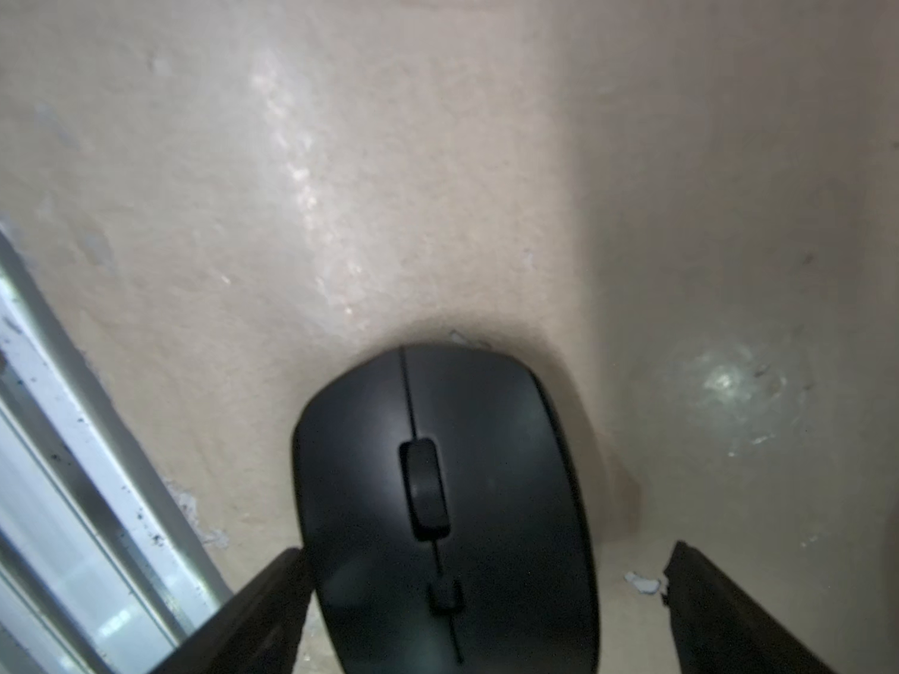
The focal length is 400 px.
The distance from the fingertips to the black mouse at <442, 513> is 31 millimetres.
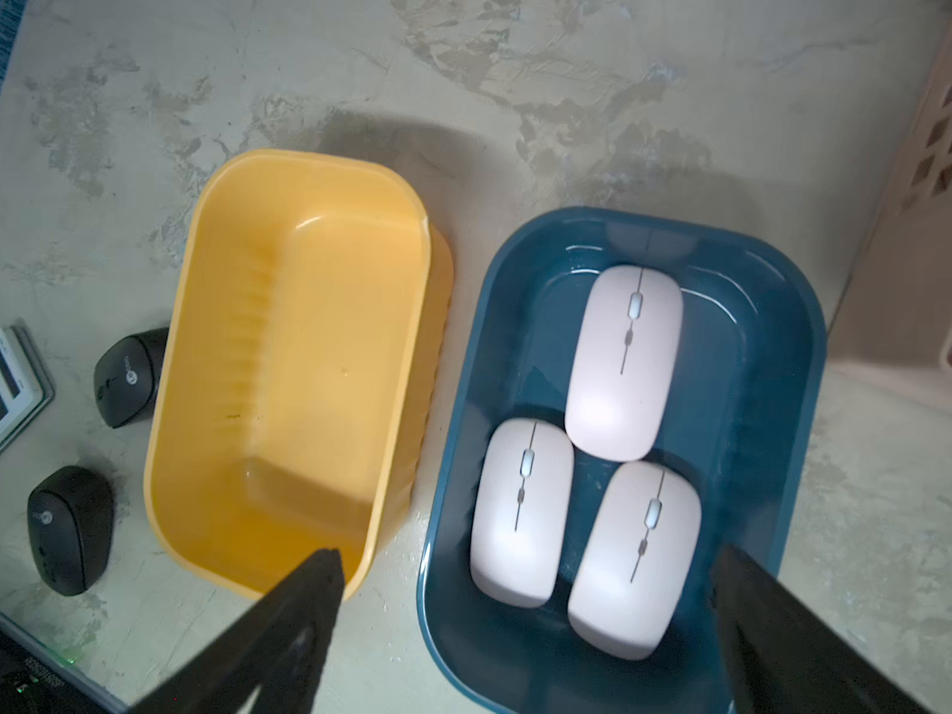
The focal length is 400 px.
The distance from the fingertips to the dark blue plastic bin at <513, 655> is 183 millimetres.
